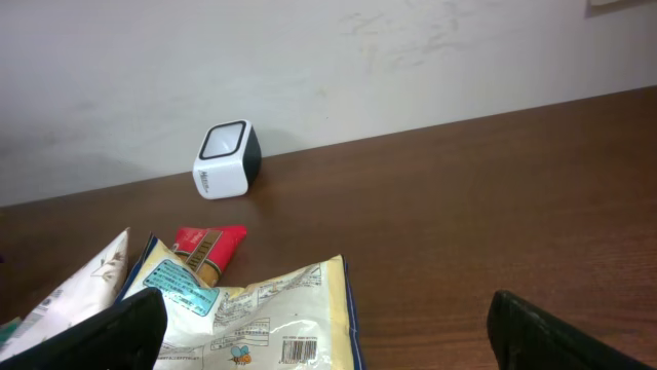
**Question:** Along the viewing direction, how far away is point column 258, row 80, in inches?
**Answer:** 23.3

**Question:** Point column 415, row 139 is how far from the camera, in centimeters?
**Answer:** 57.2

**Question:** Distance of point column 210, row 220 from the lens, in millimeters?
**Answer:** 500

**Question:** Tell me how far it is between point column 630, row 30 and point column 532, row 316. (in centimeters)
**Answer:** 65.5

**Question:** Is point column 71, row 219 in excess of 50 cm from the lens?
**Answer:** Yes.

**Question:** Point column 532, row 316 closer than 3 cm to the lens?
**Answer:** No.

